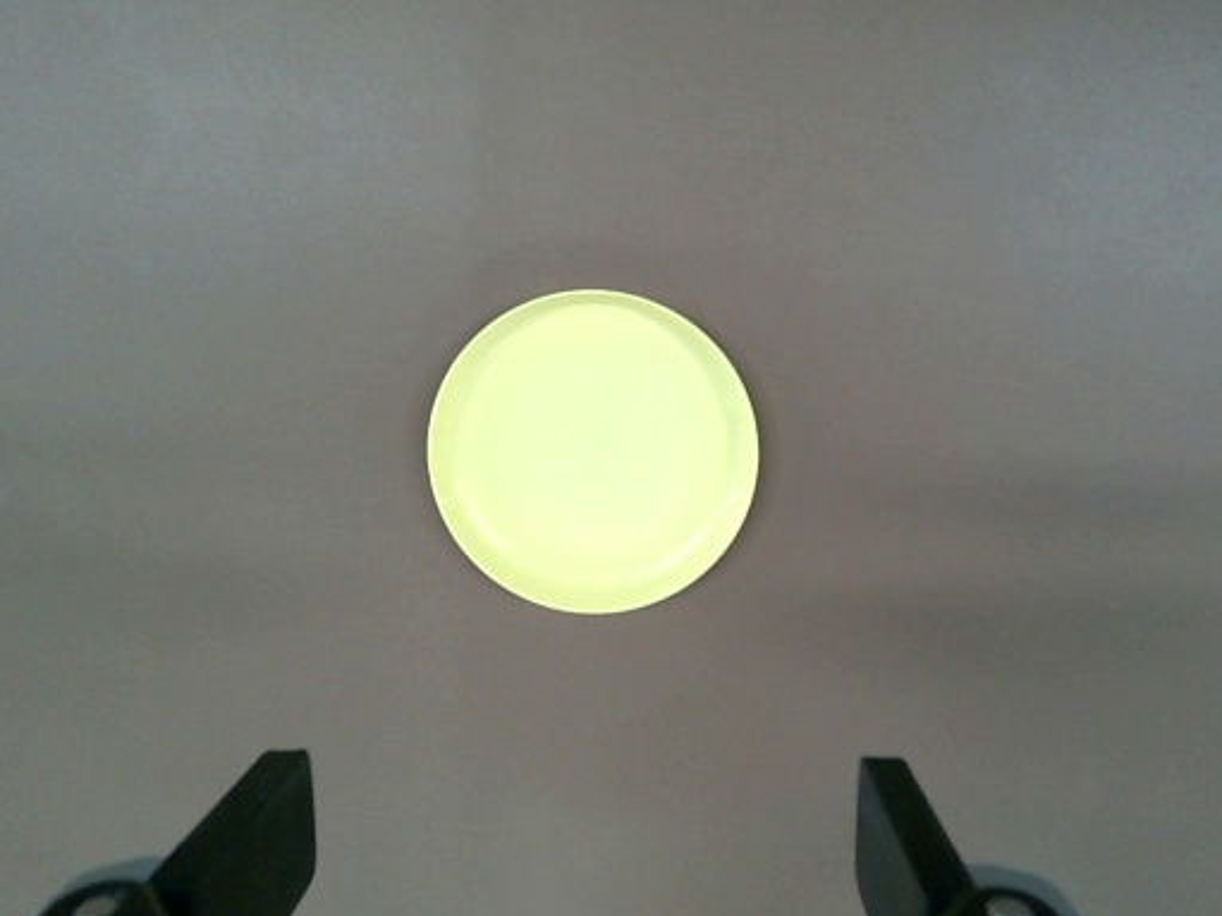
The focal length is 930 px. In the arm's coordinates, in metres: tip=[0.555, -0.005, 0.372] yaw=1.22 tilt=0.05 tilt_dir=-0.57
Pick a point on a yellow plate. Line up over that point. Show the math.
Yellow plate: pixel (594, 426)
Spot straight below the gripper: (638, 441)
Gap right in the image ≈ -0.025 m
Gap up in the image ≈ 0.009 m
Image right, in the arm's axes = (cos(yaw), sin(yaw)) = (cos(1.22), sin(1.22)) = (0.344, 0.939)
Image up, in the arm's axes = (-sin(yaw), cos(yaw)) = (-0.939, 0.344)
Move = gap right × image right + gap up × image up = -0.025 × (0.344, 0.939) + 0.009 × (-0.939, 0.344) = (-0.017, -0.020) m
Goal = tip + move = (0.555, -0.005) + (-0.017, -0.020) = (0.538, -0.025) m
Distance to move = √((-0.017)² + (-0.020)²) = 0.026 m
Lined up to begin with (within 0.02 m)? 0.026 ≥ 0.02, so no
